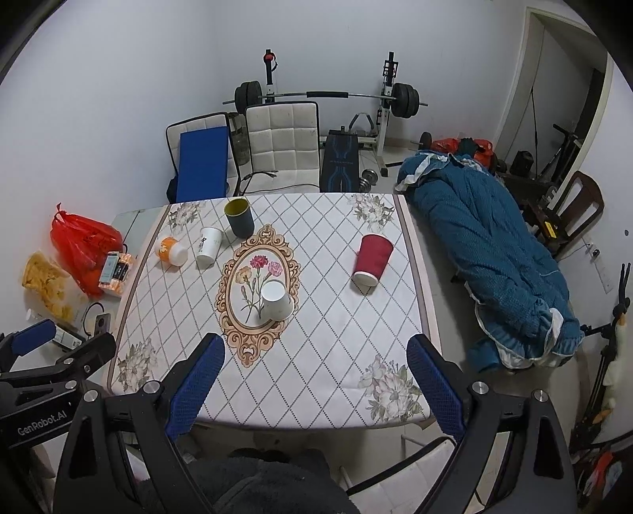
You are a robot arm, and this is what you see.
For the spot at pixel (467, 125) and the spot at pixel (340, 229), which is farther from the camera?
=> spot at pixel (467, 125)
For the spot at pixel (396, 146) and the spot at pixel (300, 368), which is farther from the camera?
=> spot at pixel (396, 146)
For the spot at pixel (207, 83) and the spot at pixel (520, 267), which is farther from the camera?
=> spot at pixel (207, 83)
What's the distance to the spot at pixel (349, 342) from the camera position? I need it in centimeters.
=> 61.7
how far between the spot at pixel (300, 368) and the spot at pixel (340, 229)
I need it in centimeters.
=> 44.9
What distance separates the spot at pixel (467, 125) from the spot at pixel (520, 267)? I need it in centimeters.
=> 163.0
